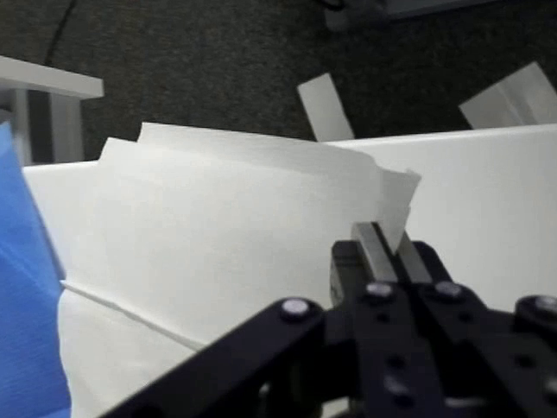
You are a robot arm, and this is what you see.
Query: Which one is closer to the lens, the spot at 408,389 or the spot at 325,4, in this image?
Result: the spot at 408,389
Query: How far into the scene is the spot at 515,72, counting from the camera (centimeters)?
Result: 110.6 centimeters
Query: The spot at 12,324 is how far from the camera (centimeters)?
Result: 40.2 centimeters
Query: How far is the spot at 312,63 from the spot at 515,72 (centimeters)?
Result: 40.1 centimeters
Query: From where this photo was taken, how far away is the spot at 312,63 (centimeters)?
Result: 125.3 centimeters
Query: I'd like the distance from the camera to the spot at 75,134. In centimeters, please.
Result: 64.9 centimeters
